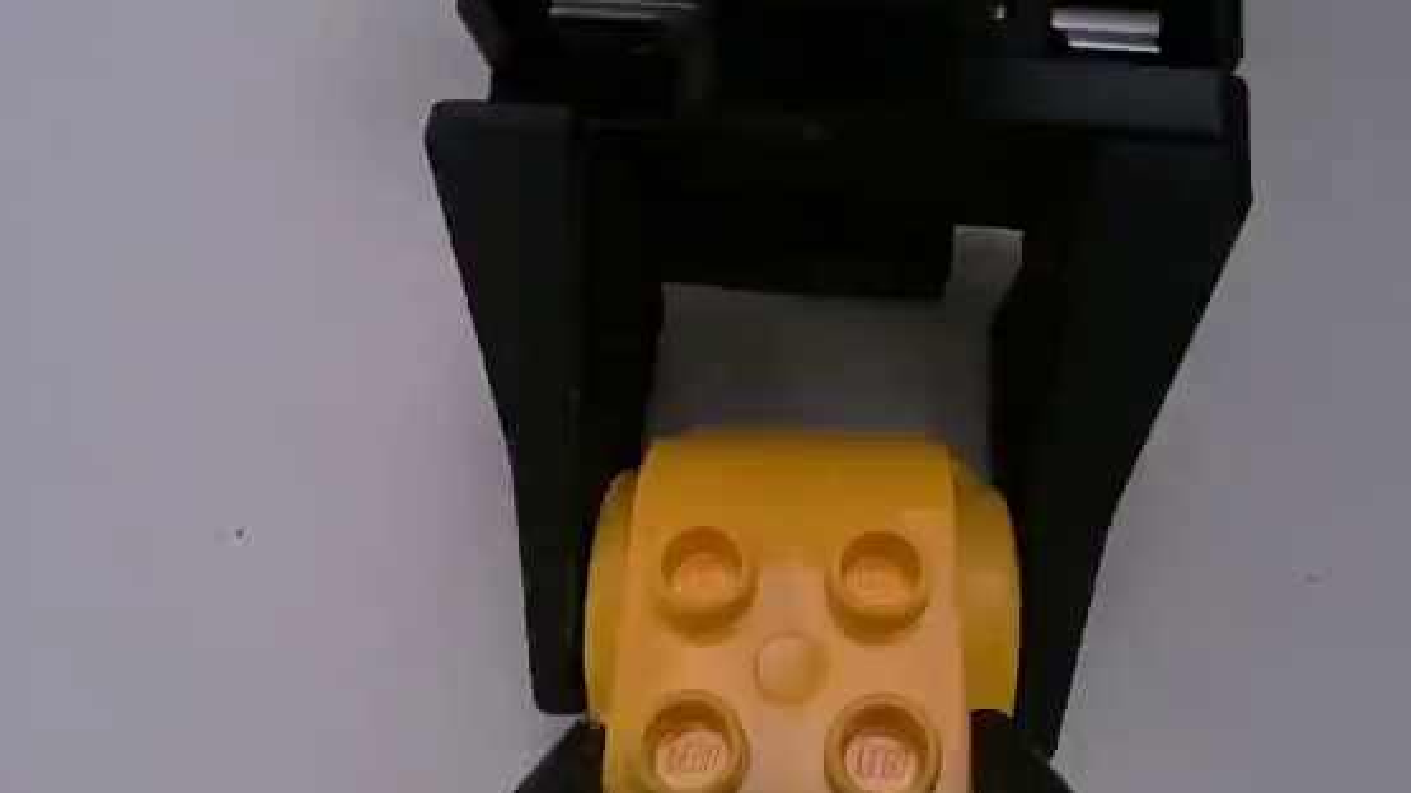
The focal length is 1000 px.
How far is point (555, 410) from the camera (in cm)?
12.3
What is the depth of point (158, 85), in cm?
22.8
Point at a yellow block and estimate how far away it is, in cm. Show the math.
Position in the image: (804, 596)
Endpoints: (608, 724), (967, 724)
Span in pixels = 967 - 608 = 359 px
Actual span ≈ 3.1 cm
Depth = focal length * actual span / span in pixels = 1000 * 3.1 / 359 = 8.6 cm
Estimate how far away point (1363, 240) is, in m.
0.202
